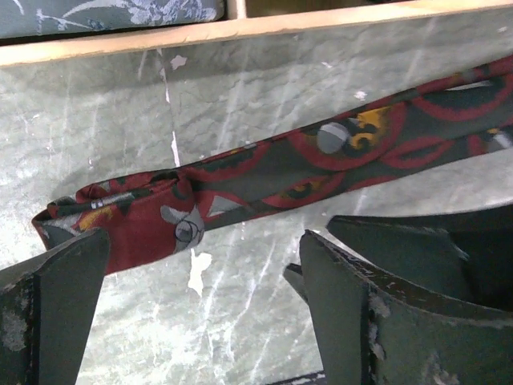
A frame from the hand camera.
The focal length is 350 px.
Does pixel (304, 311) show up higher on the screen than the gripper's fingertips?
No
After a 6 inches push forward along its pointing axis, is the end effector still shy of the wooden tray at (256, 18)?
No
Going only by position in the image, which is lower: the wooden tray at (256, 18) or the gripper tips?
The gripper tips
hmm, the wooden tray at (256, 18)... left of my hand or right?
Right
